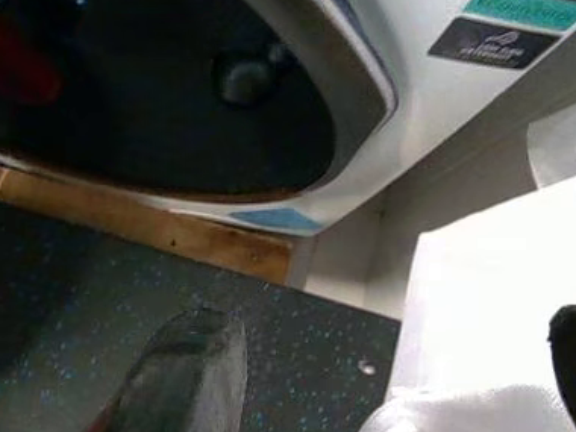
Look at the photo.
camera depth of the surface at (x=428, y=94) ... 12in
camera depth of the surface at (x=76, y=305) ... 24in
the surface at (x=205, y=353) distance from viewpoint ... 3in
the surface at (x=305, y=279) range from camera ... 31in
the surface at (x=187, y=252) range from camera ... 27in
range the surface at (x=187, y=252) to the surface at (x=326, y=416) ... 9in
camera-to-surface at (x=326, y=416) distance ... 25in
